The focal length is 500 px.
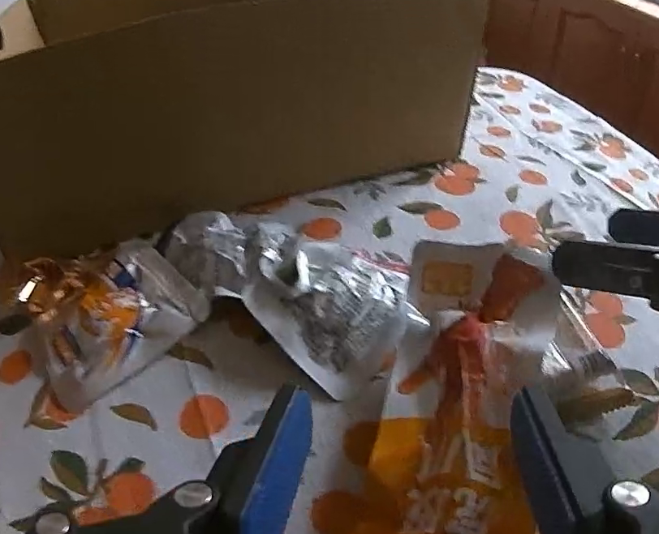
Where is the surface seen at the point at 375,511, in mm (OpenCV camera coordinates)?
(13, 84, 157)

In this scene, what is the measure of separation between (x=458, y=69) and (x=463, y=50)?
0.013 meters

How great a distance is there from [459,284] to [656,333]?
11.6 centimetres

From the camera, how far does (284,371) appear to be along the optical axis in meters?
0.208

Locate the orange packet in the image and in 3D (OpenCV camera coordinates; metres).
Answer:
(442,512), at (0.033, 0.077, 0.139)

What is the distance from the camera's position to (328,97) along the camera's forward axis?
264 mm

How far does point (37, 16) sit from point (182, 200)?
0.262 metres

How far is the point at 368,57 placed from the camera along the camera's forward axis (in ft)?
0.842

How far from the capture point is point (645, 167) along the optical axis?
0.348 m

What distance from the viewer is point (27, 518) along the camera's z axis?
15.1cm

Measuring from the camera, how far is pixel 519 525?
5.19 inches

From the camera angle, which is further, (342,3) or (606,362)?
(342,3)

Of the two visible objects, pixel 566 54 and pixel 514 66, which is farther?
pixel 514 66

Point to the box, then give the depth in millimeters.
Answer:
(223, 99), 240 millimeters

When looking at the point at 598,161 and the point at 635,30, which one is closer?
the point at 598,161

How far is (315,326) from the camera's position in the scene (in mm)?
207

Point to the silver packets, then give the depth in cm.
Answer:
[320,301], 20.9 cm

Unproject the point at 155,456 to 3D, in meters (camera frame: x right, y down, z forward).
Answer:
(-0.070, 0.072, 0.177)

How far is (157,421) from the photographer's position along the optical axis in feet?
0.619

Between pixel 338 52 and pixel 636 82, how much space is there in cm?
140.1
